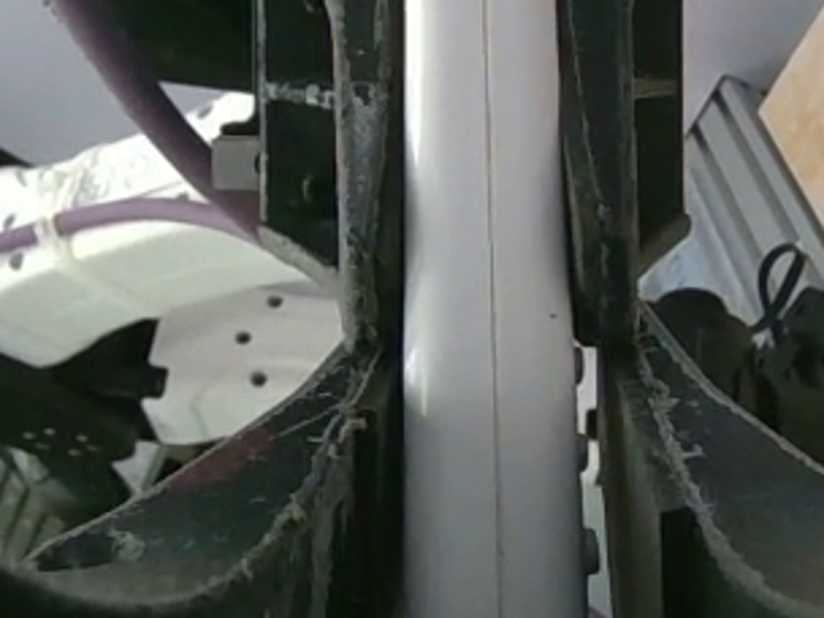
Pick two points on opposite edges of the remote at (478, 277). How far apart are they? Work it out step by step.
Physical size ≈ 1.6 cm
Edges: (407, 277), (567, 277)
Size in pixels = 567 - 407 = 160 px
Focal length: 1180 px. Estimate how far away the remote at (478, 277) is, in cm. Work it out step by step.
Distance = focal length * physical size / size in pixels = 1180 * 1.6 / 160 = 11.8 cm
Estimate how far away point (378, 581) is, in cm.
10.5
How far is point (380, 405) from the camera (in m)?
0.106
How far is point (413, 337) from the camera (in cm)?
11.5
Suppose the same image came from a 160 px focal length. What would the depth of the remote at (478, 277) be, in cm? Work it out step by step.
Distance = focal length * physical size / size in pixels = 160 * 1.6 / 160 = 1.6 cm
